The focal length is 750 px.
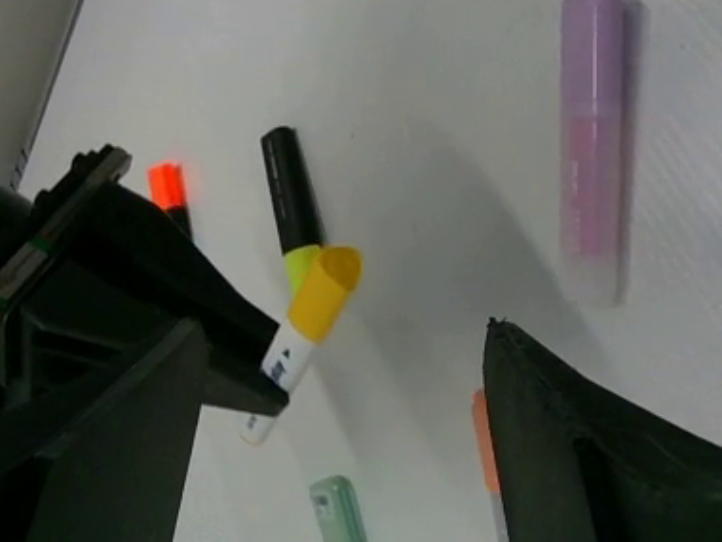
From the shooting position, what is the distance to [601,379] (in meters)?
0.300

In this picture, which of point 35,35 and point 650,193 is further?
point 35,35

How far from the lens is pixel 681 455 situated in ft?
0.263

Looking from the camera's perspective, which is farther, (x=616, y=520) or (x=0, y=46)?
(x=0, y=46)

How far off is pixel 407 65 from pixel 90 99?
1.261 feet

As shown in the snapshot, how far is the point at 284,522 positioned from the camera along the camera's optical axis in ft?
1.590

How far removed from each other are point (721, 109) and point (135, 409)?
8.87 inches

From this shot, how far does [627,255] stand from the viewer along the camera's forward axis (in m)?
0.285

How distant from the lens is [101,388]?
0.107 meters

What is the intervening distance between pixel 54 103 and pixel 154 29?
0.216 m

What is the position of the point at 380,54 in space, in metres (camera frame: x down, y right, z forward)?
(-0.109, 0.010, 0.372)

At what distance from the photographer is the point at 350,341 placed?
0.415m

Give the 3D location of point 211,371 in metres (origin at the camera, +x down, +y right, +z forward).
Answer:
(0.030, -0.044, 0.222)

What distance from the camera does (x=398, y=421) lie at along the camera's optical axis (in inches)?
15.50

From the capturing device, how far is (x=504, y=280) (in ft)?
1.087

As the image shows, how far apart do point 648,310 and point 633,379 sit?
28mm

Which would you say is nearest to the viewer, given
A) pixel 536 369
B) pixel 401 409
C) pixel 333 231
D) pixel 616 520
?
pixel 616 520

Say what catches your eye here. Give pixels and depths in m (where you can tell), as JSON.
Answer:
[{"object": "orange-ended marker", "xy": [483, 440]}, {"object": "yellow cap", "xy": [323, 290], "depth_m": 0.189}]
